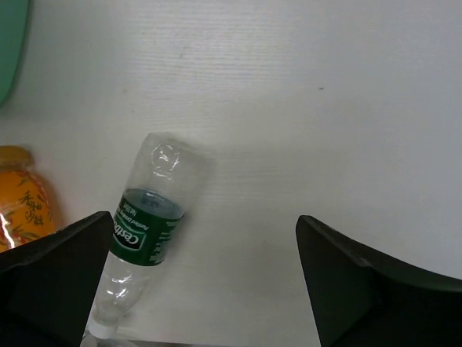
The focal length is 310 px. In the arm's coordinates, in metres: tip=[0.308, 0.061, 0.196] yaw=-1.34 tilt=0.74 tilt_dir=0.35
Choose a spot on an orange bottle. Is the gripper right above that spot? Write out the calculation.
Orange bottle: at (13, 202)
Where the gripper would land: (229, 177)
Gap right in the picture: about -0.202 m
Gap up in the picture: about -0.020 m
Picture right, in the arm's axes = (cos(yaw), sin(yaw)) = (cos(-1.34), sin(-1.34)) = (0.229, -0.973)
Picture up, in the arm's axes = (-sin(yaw), cos(yaw)) = (0.973, 0.229)
Move = gap right * picture right + gap up * picture up = -0.202 * (0.229, -0.973) + (-0.020) * (0.973, 0.229) = (-0.066, 0.192) m
Target = tip + move = (0.308, 0.061) + (-0.066, 0.192) = (0.242, 0.253) m
Length of the move = sqrt((-0.066)^2 + 0.192^2) = 0.203 m
Lined up (within 0.02 m)? 0.203 >= 0.02, so no
